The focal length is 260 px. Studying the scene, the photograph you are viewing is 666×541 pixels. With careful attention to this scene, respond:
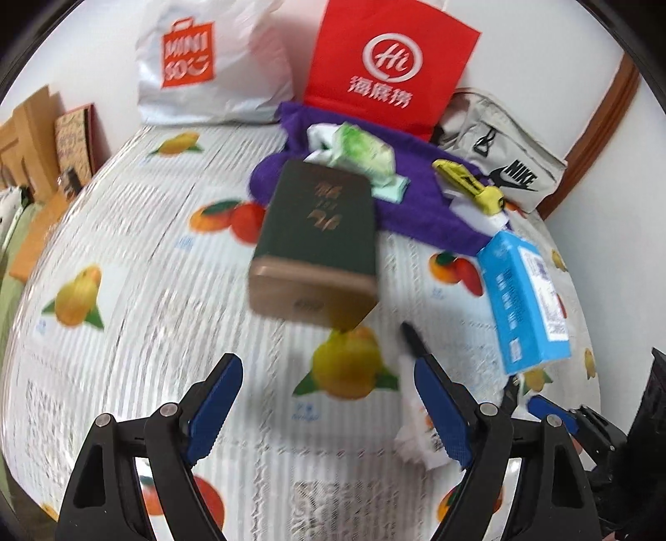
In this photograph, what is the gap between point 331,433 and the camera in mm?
156

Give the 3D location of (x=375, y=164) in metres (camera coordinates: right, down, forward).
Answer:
(0.052, -0.139, 0.259)

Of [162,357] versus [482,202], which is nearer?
[162,357]

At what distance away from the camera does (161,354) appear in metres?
0.15

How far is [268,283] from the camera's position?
145mm

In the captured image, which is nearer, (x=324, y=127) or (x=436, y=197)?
(x=324, y=127)

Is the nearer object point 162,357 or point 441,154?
point 162,357

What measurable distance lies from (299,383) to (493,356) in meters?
0.20

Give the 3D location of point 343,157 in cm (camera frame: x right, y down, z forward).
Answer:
(1.5, -13.8, 24.3)

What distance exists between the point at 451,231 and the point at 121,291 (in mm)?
327

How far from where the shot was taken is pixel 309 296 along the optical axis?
0.15 meters

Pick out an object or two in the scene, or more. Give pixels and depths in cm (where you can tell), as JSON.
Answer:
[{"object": "fruit-print table", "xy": [124, 291], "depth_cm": 16.1}, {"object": "green tissue pack", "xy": [361, 152], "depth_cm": 25.1}, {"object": "white Miniso bag", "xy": [208, 66]}, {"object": "blue box", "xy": [525, 291], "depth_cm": 20.3}, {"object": "dark green book", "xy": [321, 241], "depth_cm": 15.4}, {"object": "purple cloth", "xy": [416, 212], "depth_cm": 24.2}]

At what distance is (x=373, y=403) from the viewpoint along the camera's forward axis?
0.571 ft

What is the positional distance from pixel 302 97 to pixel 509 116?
377 millimetres

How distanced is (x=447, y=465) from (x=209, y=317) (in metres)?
0.23

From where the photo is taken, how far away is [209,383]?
0.280ft

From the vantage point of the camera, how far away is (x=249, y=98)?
272 millimetres

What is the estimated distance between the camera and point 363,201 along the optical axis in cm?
18.5
